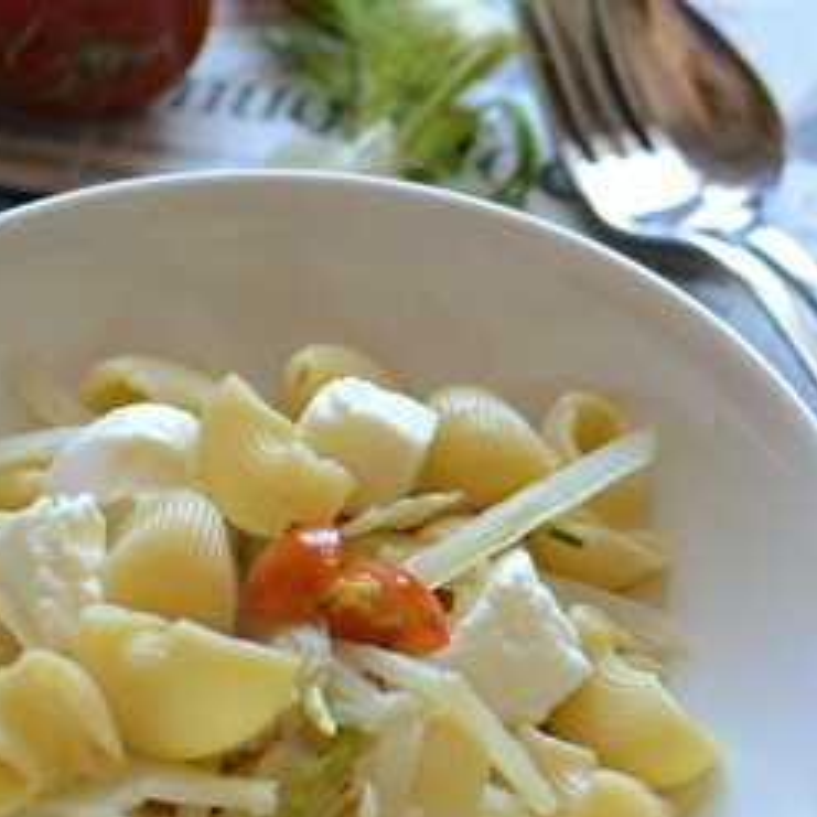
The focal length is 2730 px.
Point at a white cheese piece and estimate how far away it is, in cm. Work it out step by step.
Position in the image: (517, 643)
Endpoints: (497, 560), (537, 722)
Size in pixels = √((537 − 497)² + (722 − 560)²) = 167 px
True size ≈ 2.9 cm
Depth = focal length × true size ÷ size in pixels = 2730 × 2.9 ÷ 167 = 47.4 cm
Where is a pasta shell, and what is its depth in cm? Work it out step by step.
Position in the image: (183, 683)
Endpoints: (74, 649), (286, 709)
Size in pixels = √((286 − 74)² + (709 − 649)²) = 220 px
True size ≈ 3.6 cm
Depth = focal length × true size ÷ size in pixels = 2730 × 3.6 ÷ 220 = 44.7 cm
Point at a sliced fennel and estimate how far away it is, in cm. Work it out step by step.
Position in the image: (530, 507)
Endpoints: (411, 573), (653, 438)
Size in pixels = √((653 − 411)² + (573 − 438)²) = 277 px
True size ≈ 5.1 cm
Depth = focal length × true size ÷ size in pixels = 2730 × 5.1 ÷ 277 = 50.3 cm
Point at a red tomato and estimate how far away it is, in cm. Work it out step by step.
Position in the image: (385, 610)
Endpoints: (329, 590), (444, 630)
Size in pixels = √((444 − 329)² + (630 − 590)²) = 122 px
True size ≈ 2.1 cm
Depth = focal length × true size ÷ size in pixels = 2730 × 2.1 ÷ 122 = 47.0 cm
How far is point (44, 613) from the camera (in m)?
0.464
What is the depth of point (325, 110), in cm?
65.9
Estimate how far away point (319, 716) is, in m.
0.455
